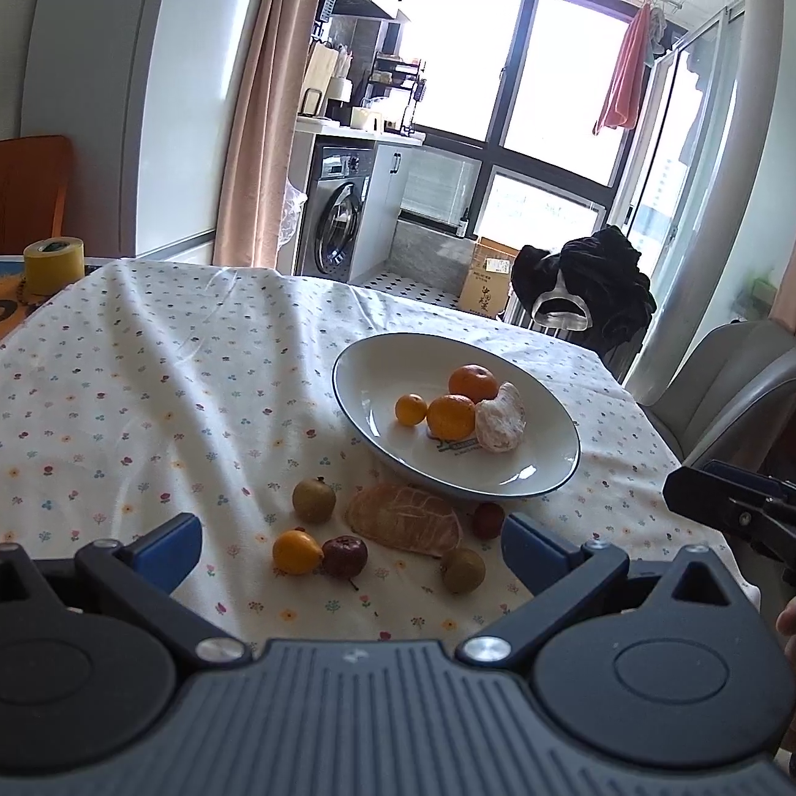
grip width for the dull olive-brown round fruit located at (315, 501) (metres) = 0.027
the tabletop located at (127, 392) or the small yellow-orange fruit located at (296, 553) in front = small yellow-orange fruit
